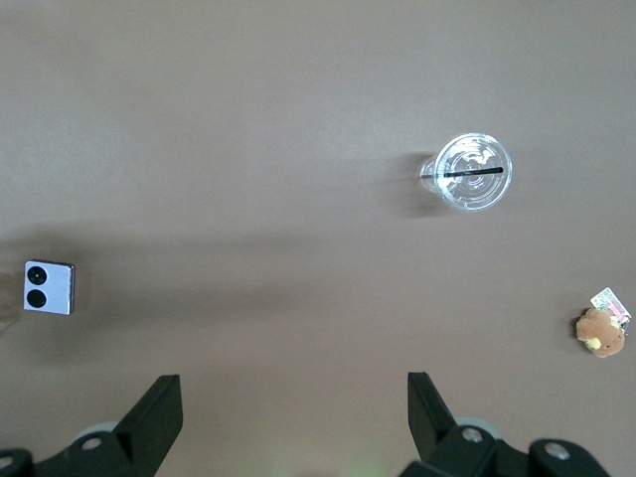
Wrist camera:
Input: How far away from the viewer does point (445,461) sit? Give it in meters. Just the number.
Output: 0.092
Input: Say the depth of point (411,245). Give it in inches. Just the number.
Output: 24.9
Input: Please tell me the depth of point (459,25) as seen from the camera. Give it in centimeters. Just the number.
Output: 58.1
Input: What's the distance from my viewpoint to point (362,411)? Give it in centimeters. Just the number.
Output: 67.8
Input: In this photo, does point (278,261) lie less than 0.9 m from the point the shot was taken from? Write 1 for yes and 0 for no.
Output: 1
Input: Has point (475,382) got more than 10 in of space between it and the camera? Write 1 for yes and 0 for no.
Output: 1
